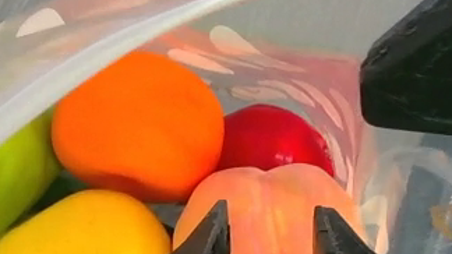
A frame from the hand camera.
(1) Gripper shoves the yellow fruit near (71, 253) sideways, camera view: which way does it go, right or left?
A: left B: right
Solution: A
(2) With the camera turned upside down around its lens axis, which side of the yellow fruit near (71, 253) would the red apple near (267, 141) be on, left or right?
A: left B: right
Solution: A
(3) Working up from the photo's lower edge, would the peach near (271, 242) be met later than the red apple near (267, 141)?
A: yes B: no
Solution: B
